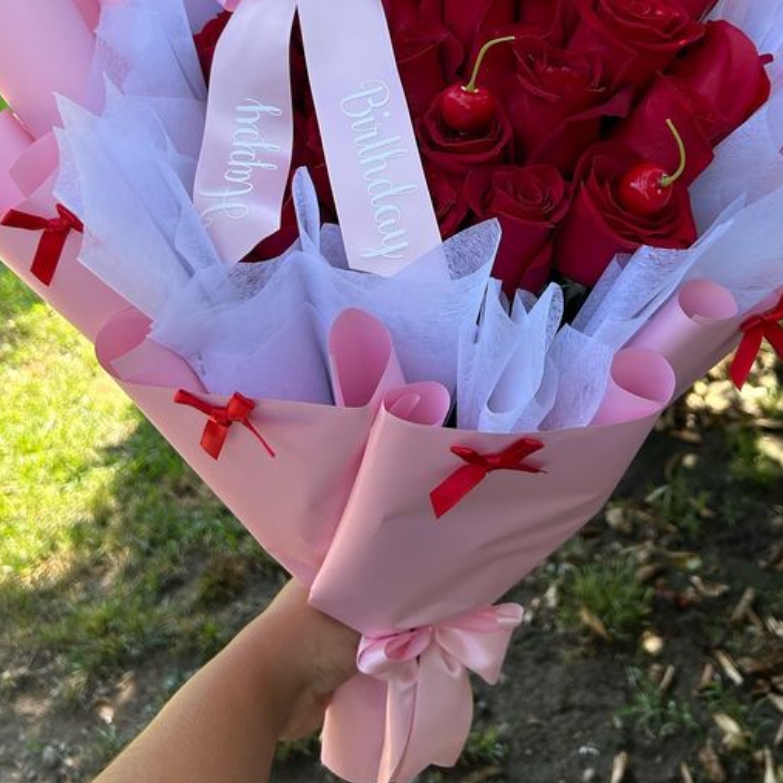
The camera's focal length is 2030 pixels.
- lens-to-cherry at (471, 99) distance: 0.900 meters
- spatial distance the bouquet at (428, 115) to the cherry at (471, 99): 0.031 meters
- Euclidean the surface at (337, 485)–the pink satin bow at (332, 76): 0.189 meters
